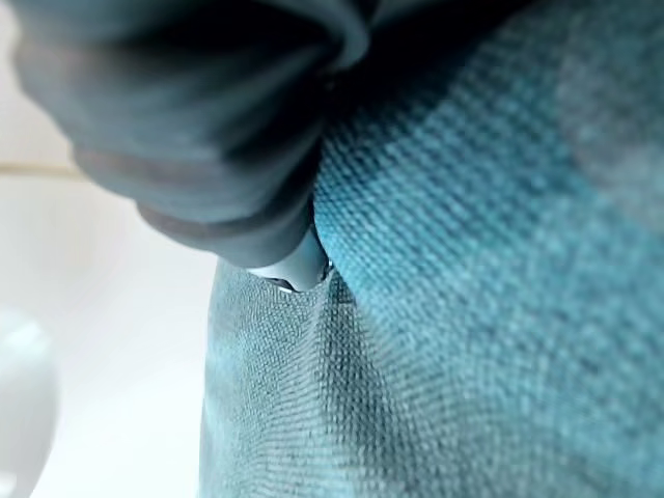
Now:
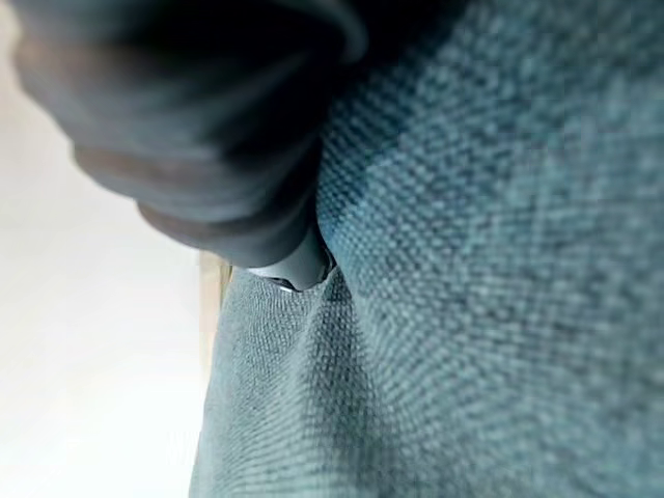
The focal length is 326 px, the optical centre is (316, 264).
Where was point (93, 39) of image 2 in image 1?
on the gripper
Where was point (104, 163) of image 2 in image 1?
on the gripper
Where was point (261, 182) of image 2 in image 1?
on the gripper
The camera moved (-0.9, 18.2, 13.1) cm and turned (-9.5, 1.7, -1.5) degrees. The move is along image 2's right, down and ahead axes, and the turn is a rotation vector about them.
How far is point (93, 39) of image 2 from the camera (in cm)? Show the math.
In image 1: it moves with the camera, so can't triangulate
Estimated depth ≈ 4.2 cm
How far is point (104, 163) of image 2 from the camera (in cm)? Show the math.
In image 1: it moves with the camera, so can't triangulate
Estimated depth ≈ 5.9 cm
